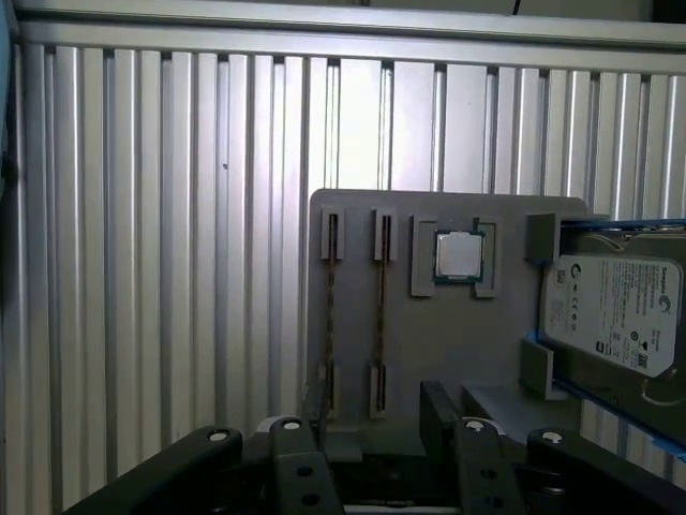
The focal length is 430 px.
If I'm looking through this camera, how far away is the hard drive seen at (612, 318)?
23.8 cm
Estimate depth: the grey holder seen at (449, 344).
31.4 cm
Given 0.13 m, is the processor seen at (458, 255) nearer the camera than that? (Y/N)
N
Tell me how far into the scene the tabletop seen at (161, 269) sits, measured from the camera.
30.5 cm
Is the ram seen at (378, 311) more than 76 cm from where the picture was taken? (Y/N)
N
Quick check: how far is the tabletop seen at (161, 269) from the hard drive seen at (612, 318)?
29.3 cm
